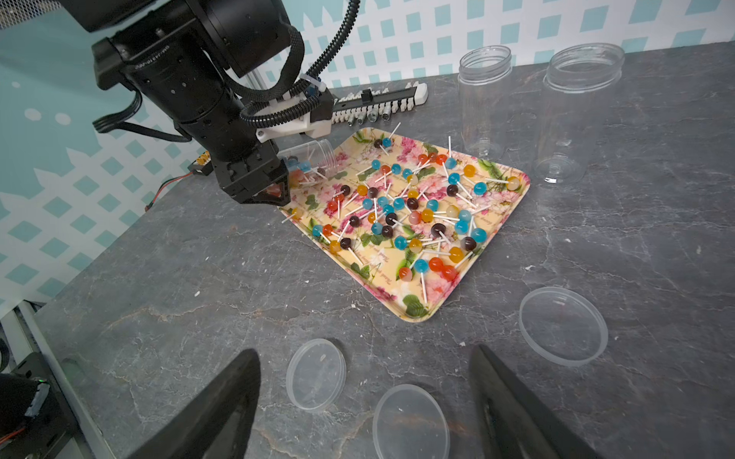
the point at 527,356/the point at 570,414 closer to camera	The point at 570,414
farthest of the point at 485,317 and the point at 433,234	The point at 433,234
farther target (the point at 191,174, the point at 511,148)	The point at 191,174
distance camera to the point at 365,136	18.5 inches
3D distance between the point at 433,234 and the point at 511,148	6.8 inches
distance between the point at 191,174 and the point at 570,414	29.6 inches
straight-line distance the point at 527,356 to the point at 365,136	15.1 inches
